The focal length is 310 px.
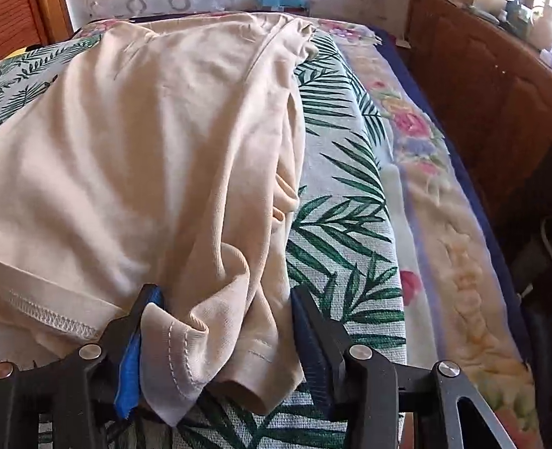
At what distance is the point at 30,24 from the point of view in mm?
827

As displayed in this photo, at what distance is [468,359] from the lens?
15.57 inches

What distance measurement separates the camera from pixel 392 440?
0.164 ft

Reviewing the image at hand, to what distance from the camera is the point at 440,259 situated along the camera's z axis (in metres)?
0.492

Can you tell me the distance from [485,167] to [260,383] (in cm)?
140.3

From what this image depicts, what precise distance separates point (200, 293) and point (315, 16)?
2.117 m

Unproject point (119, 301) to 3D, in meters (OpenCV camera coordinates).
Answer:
(-0.059, 0.030, 0.106)

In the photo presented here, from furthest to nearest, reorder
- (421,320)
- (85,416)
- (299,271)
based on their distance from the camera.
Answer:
1. (421,320)
2. (299,271)
3. (85,416)

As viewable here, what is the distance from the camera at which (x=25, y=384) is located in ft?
0.180

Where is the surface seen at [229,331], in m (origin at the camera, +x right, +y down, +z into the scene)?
(-0.014, 0.034, 0.094)

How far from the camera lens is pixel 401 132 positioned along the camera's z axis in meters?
0.705

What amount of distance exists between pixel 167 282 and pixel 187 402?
0.154 ft

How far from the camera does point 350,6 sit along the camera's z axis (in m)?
1.619

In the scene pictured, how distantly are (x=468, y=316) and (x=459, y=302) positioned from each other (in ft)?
0.100

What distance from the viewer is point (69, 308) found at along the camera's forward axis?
94 mm

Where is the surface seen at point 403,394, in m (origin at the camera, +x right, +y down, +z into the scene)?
(0.036, 0.045, 0.069)

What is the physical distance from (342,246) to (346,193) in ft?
0.107

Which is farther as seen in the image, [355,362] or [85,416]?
[355,362]

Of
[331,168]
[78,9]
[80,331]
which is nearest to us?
[80,331]

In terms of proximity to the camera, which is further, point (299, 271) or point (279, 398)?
point (299, 271)

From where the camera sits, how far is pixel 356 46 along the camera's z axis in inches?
44.77

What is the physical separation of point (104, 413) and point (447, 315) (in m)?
0.507
